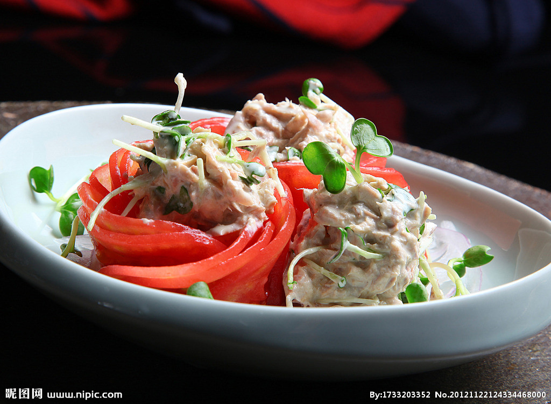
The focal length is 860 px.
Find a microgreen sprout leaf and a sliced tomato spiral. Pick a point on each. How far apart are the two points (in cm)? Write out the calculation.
Microgreen sprout leaf: at (352, 247), depth ≈ 23.8 cm
Sliced tomato spiral: at (182, 243), depth ≈ 24.0 cm
Offset in the image plane ≈ 4.7 cm
Depth offset = 24.0 − 23.8 = 0.2 cm
Distance = √(offset in the image plane² + depth offset²) = √(4.7² + 0.2²) = 4.7 cm
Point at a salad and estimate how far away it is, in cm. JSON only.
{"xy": [260, 208], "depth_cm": 24.8}
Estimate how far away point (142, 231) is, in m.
0.243
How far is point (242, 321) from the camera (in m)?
0.210
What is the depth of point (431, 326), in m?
0.217
